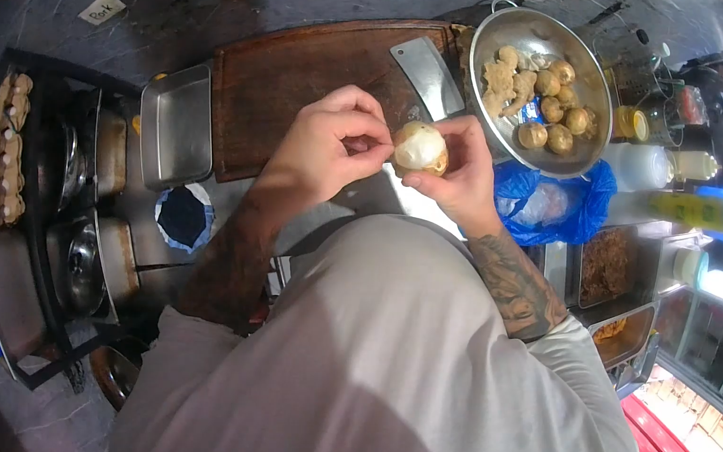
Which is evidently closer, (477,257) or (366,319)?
(366,319)

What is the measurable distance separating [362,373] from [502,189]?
37.6 centimetres

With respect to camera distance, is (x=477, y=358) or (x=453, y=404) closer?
(x=453, y=404)

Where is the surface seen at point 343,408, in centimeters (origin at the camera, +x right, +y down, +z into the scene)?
(-1.4, 12.5, 17.0)

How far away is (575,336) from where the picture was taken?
0.282 meters

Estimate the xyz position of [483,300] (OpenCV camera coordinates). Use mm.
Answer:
(137, 83, 300)

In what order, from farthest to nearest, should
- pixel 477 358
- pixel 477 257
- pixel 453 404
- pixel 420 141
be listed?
pixel 477 257 > pixel 420 141 > pixel 477 358 > pixel 453 404

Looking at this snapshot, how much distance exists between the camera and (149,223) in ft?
1.895

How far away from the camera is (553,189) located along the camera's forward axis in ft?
1.707

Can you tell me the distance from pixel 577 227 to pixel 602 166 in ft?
0.444

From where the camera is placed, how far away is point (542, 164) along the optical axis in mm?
509

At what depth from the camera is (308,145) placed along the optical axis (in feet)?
0.741

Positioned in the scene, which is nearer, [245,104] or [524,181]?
[524,181]

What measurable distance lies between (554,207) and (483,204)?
36.1cm

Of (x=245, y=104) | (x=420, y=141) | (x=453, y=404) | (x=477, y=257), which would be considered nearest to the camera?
(x=453, y=404)

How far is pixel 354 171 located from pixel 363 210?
12.91 inches

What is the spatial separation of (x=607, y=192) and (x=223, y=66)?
82.3 centimetres

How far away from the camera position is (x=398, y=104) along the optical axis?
51.7 cm

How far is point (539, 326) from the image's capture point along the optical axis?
0.310 m

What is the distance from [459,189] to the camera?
27.5cm

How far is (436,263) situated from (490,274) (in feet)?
0.250

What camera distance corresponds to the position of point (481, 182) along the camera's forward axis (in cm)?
27.7

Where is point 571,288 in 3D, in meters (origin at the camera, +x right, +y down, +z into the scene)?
(0.547, 0.159, 0.602)
